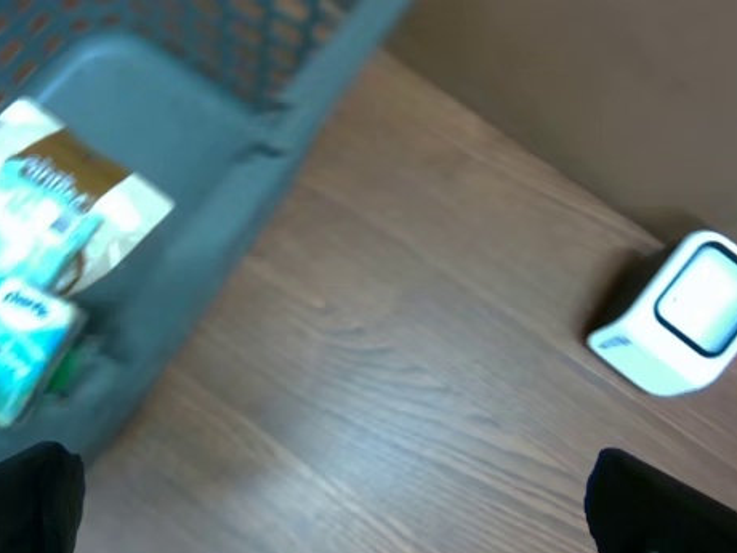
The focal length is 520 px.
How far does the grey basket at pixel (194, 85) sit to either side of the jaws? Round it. About 0.12 meters left, I think.
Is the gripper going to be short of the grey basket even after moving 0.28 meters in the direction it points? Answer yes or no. Yes.
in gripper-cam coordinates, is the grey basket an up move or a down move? Needs to go up.
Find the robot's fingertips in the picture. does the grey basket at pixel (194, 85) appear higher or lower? In the picture, the grey basket at pixel (194, 85) appears higher than the robot's fingertips.
